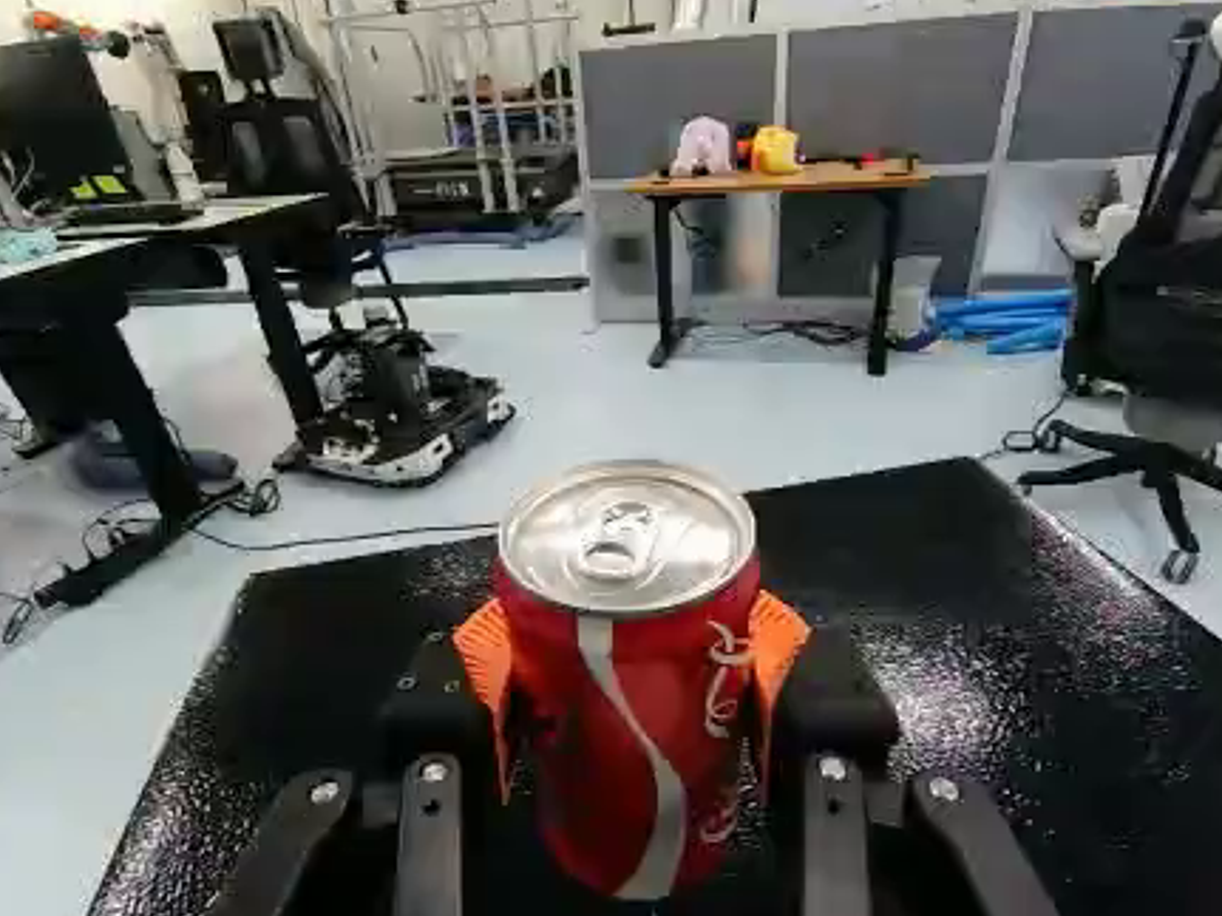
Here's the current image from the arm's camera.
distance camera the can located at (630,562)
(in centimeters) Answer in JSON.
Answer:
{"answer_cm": 14.5}
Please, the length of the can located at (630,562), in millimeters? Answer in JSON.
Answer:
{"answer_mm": 114}
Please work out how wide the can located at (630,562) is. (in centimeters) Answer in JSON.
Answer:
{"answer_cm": 5.3}
